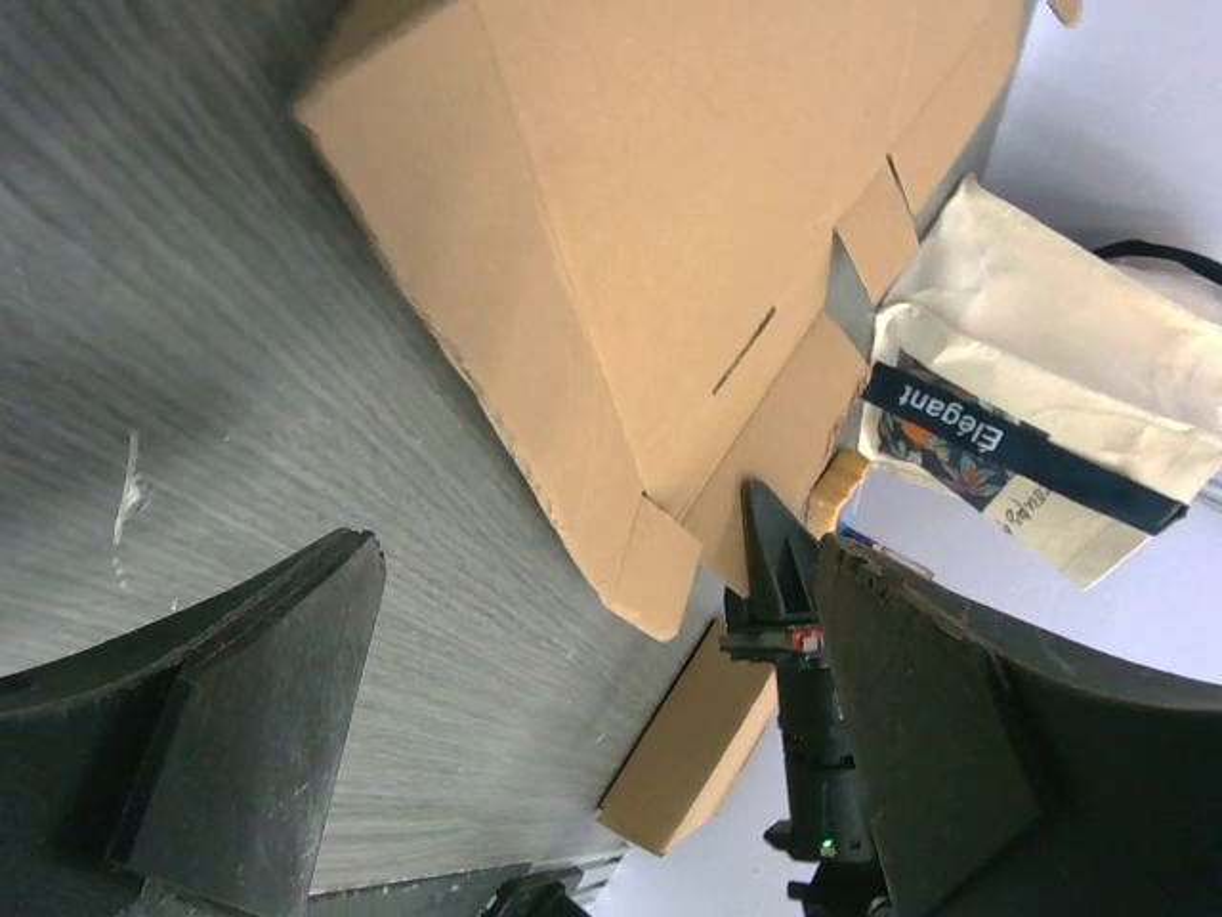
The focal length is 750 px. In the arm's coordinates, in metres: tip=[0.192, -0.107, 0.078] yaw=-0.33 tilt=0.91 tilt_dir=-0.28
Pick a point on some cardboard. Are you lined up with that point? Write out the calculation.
Cardboard: at (604, 191)
Spot straight below the gripper: (356, 400)
Error right in the picture ≈ 0.096 m
Error up in the picture ≈ 0.014 m
Picture right, in the arm's axes = (cos(yaw), sin(yaw)) = (cos(-0.33), sin(-0.33)) = (0.946, -0.324)
Picture up, in the arm's axes = (-sin(yaw), cos(yaw)) = (0.324, 0.946)
Move = error right · picture right + error up · picture up = 0.096 · (0.946, -0.324) + 0.014 · (0.324, 0.946) = (0.095, -0.018) m
Target = tip + move = (0.192, -0.107) + (0.095, -0.018) = (0.287, -0.125) m
Length of the move = √(0.095² + (-0.018)²) = 0.097 m
Lined up (within 0.02 m)? 0.097 ≥ 0.02, so no
